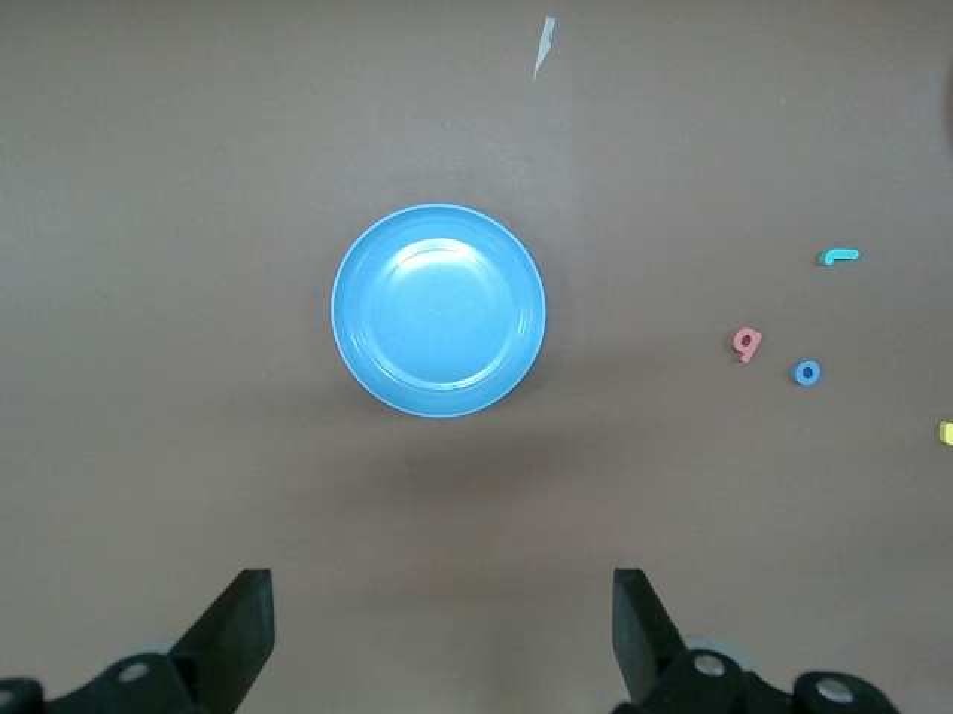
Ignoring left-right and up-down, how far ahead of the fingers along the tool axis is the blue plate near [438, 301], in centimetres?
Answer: 39.3
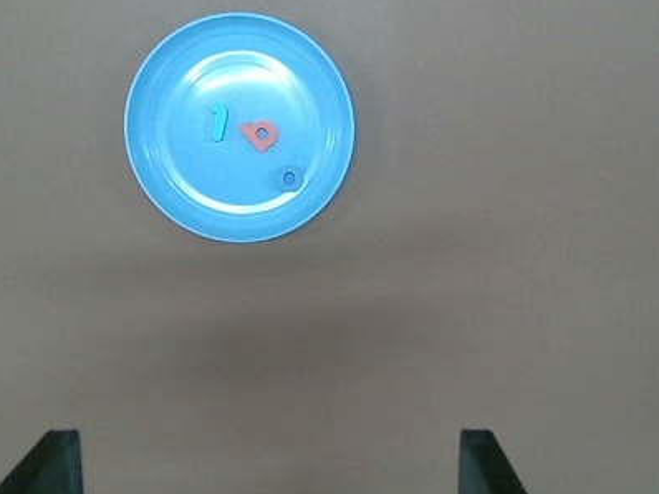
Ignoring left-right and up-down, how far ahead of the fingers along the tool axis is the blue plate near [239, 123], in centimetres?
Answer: 41.6
